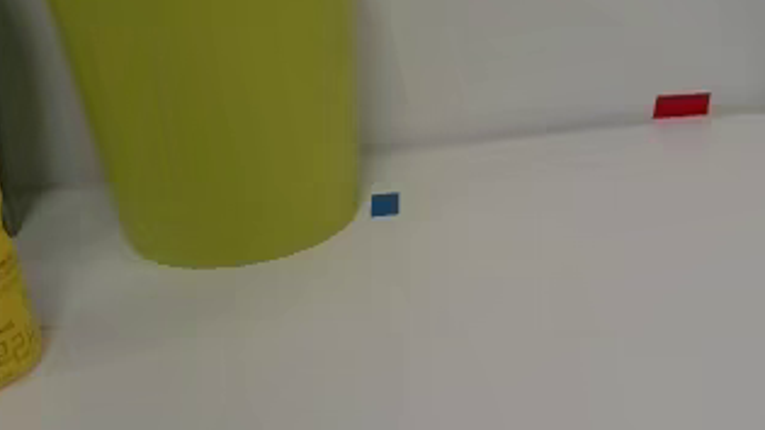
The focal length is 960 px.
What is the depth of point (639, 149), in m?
0.71
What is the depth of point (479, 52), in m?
0.72
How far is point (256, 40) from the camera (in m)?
0.53
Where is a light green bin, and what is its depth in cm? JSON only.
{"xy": [212, 54], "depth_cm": 52.3}
